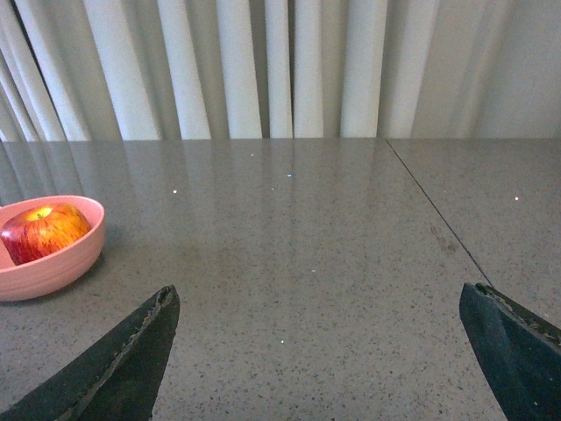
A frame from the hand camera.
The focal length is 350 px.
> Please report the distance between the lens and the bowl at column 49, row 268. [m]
0.289 meters
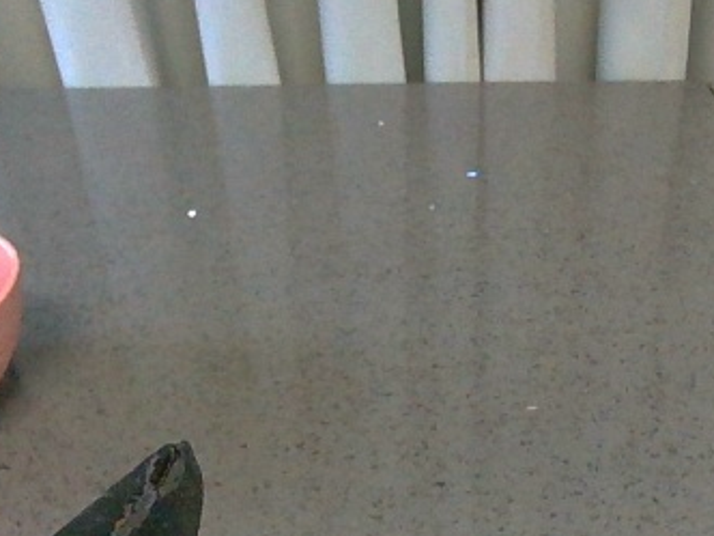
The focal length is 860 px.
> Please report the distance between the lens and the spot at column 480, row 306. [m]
0.414 meters
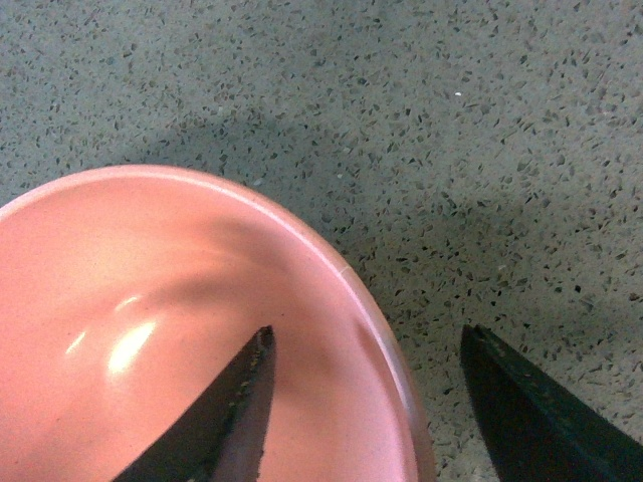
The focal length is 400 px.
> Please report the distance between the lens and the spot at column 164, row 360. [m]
0.136 meters
